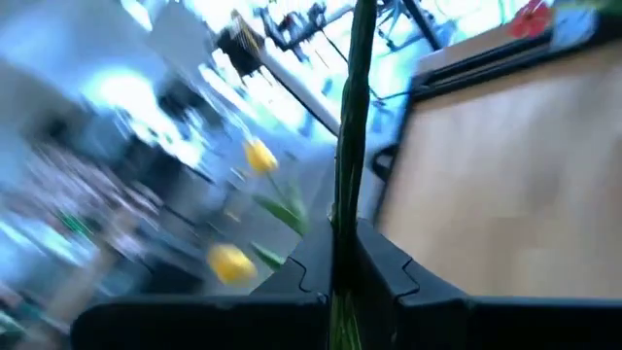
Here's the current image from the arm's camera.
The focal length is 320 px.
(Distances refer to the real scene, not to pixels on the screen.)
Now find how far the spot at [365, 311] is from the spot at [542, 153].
~0.53 m
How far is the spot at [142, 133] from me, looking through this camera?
The camera is 3.07 m from the spot at [142, 133].
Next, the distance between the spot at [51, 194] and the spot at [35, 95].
0.86 m
